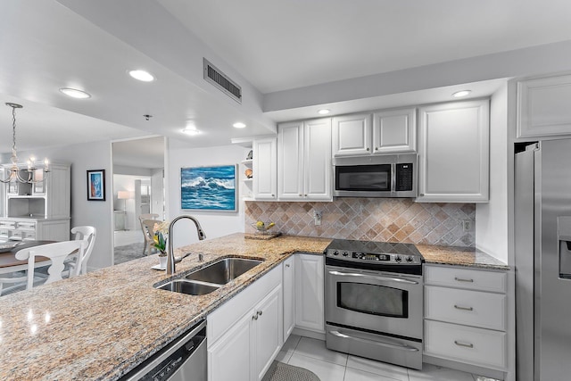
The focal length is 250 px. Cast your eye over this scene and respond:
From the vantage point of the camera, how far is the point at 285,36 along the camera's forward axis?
65.5 inches

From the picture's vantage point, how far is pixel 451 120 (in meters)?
2.24

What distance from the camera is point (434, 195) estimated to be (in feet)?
7.55

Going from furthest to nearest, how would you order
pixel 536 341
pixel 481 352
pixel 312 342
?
pixel 312 342 > pixel 481 352 > pixel 536 341

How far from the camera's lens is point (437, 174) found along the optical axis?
228 cm

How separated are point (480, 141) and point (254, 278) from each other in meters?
2.22

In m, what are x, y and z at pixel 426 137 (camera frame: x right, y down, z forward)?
(1.32, -0.49, 2.31)

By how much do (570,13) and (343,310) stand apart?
2.58m

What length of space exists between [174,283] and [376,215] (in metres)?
2.11

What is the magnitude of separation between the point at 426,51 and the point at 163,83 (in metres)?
1.88

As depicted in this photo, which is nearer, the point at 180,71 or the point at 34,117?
the point at 180,71

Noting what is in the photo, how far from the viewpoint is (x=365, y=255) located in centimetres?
221

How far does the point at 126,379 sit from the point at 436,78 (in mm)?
2621

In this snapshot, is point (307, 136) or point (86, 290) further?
point (307, 136)

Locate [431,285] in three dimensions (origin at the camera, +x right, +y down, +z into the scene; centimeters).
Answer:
(122, 79, 206)

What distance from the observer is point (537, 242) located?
1635 mm

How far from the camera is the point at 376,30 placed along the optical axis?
1616mm

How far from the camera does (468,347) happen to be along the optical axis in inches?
77.5

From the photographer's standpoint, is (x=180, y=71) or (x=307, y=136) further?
(x=307, y=136)

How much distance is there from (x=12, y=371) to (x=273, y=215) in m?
2.63

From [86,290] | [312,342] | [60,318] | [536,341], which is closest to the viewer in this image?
[60,318]

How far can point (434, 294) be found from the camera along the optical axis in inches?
80.7

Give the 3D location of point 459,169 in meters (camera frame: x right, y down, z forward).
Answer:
(1.56, -0.18, 2.21)
